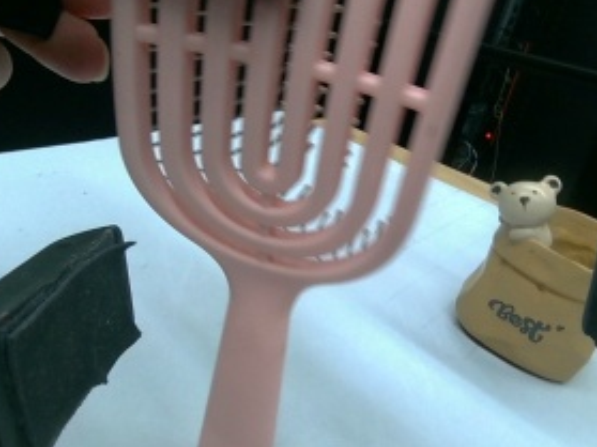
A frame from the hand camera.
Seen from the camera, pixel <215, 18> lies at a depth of 10 centimetres.
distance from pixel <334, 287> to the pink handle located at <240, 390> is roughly 17 centimetres
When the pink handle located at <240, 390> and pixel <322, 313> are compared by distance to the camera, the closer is the pink handle located at <240, 390>.
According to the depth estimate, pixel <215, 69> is 11 centimetres from the camera.
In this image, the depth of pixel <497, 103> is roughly 186 centimetres.
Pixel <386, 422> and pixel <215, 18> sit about 19 centimetres from each other.
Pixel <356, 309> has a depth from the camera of 29 centimetres.
